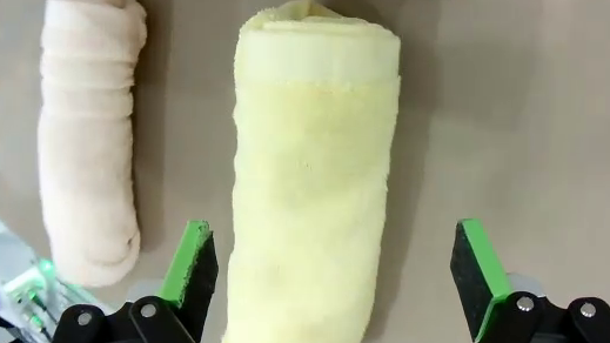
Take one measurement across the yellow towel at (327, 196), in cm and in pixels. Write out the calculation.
True span ≈ 7.2 cm
Edges: (233, 192), (386, 199)
Span in pixels = √((386 − 233)² + (199 − 192)²) = 153 px
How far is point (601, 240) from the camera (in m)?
0.20
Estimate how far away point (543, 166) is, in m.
0.20
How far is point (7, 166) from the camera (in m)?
0.39
